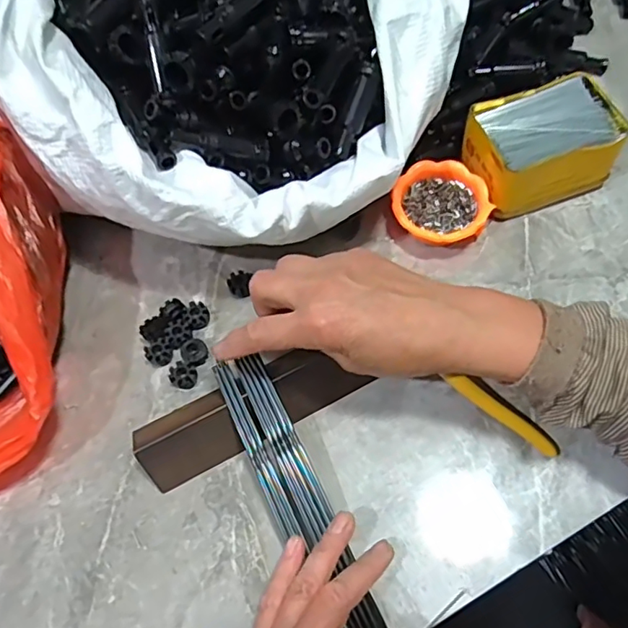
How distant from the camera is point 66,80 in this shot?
13.57 inches

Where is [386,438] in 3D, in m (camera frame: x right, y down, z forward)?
(0.051, 0.088, 0.384)

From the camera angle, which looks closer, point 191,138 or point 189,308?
point 191,138

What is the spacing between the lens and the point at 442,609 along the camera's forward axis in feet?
1.081

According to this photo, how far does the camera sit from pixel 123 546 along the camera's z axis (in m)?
0.366

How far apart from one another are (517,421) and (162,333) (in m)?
0.264

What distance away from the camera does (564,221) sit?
0.460m

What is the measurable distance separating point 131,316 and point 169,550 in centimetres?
18.0

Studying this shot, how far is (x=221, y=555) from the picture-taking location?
0.357 metres

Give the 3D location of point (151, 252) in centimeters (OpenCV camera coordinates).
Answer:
(-13.3, -5.0, 47.6)

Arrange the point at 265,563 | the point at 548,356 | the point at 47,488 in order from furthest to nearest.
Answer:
the point at 47,488, the point at 265,563, the point at 548,356

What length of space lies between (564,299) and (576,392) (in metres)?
0.139

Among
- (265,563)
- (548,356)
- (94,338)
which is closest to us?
(548,356)

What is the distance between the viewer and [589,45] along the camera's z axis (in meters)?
0.559

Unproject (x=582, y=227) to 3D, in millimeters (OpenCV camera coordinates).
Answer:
(227, -72, 456)

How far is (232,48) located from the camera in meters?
0.394

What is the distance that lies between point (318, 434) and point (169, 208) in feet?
0.590

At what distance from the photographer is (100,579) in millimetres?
357

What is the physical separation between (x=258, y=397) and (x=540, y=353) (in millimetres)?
183

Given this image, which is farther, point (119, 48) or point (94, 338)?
point (94, 338)

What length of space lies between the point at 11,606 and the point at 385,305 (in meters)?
0.299

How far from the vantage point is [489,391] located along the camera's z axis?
366mm

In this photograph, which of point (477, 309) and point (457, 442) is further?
point (457, 442)
